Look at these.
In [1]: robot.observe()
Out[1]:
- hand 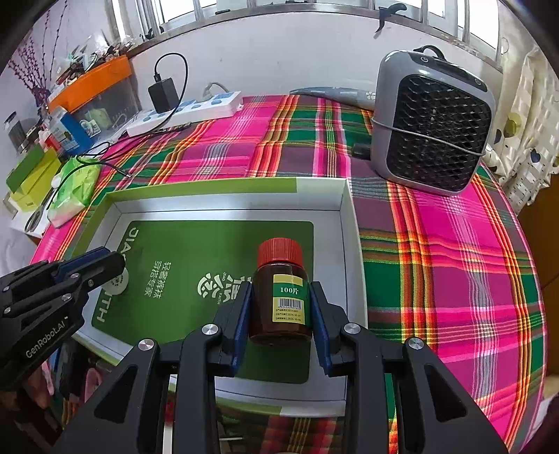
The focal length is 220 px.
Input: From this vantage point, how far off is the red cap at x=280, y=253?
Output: 11.4 cm
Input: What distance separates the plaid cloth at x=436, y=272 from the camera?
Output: 13.1 cm
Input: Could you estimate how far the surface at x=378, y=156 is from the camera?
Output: 17.4 cm
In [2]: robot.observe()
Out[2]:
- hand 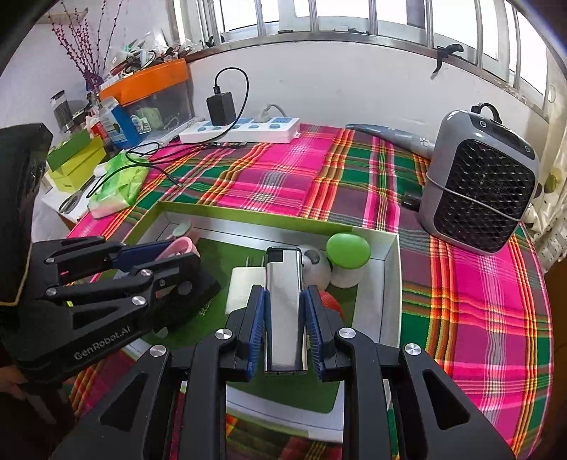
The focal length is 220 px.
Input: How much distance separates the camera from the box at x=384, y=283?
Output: 16.0 cm
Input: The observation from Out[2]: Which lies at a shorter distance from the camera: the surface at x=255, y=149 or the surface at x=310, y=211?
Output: the surface at x=310, y=211
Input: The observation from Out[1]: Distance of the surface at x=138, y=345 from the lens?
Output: 6.0 cm
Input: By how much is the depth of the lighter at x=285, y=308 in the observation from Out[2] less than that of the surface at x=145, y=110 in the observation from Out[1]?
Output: 39.2 cm
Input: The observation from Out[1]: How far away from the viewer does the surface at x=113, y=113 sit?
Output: 39.1 cm
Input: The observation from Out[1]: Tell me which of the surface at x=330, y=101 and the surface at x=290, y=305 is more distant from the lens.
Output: the surface at x=330, y=101
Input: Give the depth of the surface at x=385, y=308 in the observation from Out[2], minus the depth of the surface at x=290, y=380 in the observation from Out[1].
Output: 3.9 cm
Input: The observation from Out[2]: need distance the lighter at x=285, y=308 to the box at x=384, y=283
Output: 9.5 cm
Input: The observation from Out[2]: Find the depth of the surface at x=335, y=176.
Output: 27.0 cm
